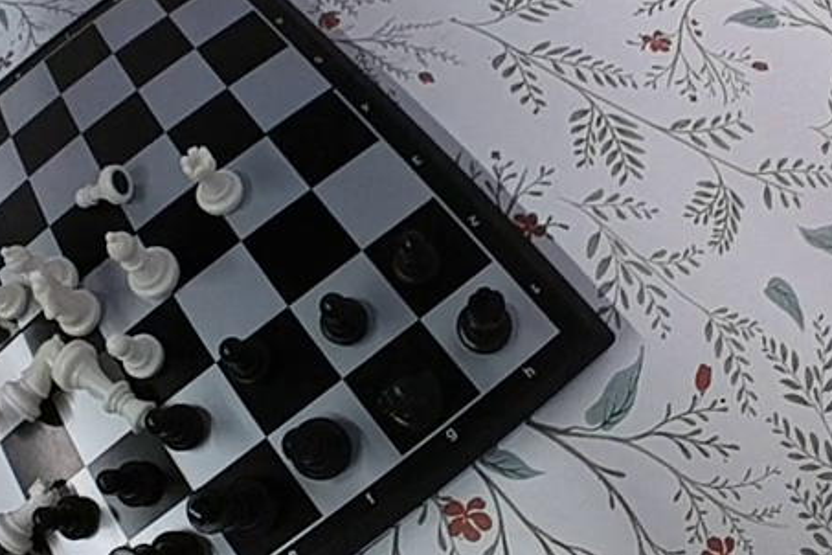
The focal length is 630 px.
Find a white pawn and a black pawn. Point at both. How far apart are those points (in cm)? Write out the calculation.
White pawn: pixel (151, 267), depth ≈ 20.8 cm
Black pawn: pixel (318, 447), depth ≈ 18.1 cm
Offset in the image plane ≈ 8.4 cm
Depth offset = 20.8 - 18.1 = 2.7 cm
Total distance = √(offset in the image plane² + depth offset²) = √(8.4² + 2.7²) = 8.8 cm
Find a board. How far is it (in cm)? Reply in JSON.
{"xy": [195, 56], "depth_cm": 25.1}
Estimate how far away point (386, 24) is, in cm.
26.6
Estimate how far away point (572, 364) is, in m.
0.194
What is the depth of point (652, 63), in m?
0.248
